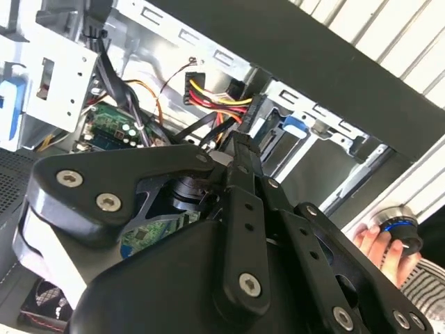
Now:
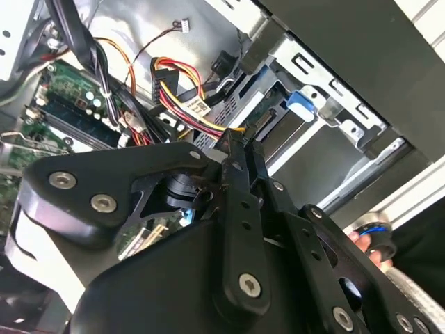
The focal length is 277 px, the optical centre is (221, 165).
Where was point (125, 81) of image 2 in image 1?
[154, 112]
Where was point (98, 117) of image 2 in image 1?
[134, 144]
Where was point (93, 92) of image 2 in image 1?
[128, 124]
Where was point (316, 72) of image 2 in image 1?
[300, 101]
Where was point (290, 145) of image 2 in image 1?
[292, 157]
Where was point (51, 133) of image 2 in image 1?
hidden
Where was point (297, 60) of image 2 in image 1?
[284, 94]
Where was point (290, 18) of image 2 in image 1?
[272, 67]
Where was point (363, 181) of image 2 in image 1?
[357, 182]
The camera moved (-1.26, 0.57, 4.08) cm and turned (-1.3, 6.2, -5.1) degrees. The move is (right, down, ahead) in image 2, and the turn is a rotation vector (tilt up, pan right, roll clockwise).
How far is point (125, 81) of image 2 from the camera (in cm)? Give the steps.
Same point in image 1: (154, 112)
Lens distortion: small
With the camera's turn undone = (154, 112) rotated by (1.3, -6.2, 5.1) degrees = (126, 96)
Parallax in y = 96 - 81 = 15 px
Pixels from centre = 96 - 165 = -69 px
Depth = (focal length * move down - pixels from centre * move ahead) / parallax = (277 * 0.57 - (-69) * 4.08) / 15 = (157.89 - (-281.52)) / 15 = 439.41 / 15 = 29.3 cm
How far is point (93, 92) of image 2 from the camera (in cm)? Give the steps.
Same point in image 1: (128, 124)
Lens distortion: small
With the camera's turn undone = (128, 124) rotated by (1.3, -6.2, 5.1) degrees = (97, 106)
Parallax in y = 106 - 92 = 14 px
Pixels from centre = 106 - 165 = -59 px
Depth = (focal length * move down - pixels from centre * move ahead) / parallax = (277 * 0.57 - (-59) * 4.08) / 14 = (157.89 - (-240.72)) / 14 = 398.61 / 14 = 28.5 cm
